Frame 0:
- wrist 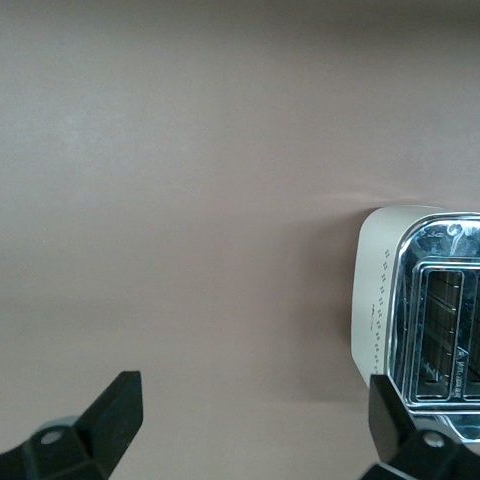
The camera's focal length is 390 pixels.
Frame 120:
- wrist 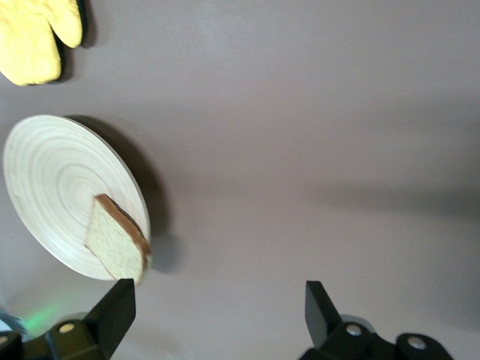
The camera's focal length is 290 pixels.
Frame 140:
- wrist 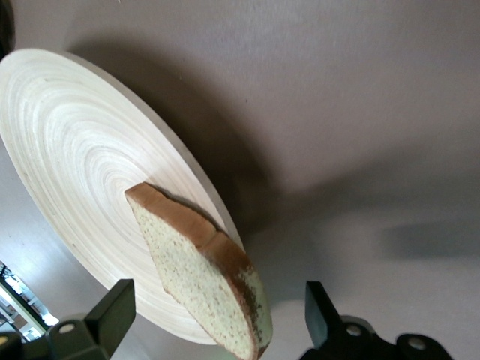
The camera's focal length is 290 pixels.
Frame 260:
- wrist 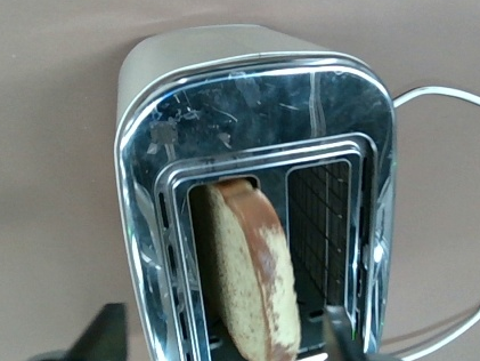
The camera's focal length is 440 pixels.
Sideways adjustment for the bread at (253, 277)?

Right 0.9cm

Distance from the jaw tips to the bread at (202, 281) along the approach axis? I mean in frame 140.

2.1cm

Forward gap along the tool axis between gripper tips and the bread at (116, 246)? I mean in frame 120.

29.0cm

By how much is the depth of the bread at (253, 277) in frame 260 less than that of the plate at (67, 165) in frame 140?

7.5cm

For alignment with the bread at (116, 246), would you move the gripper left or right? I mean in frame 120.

Left

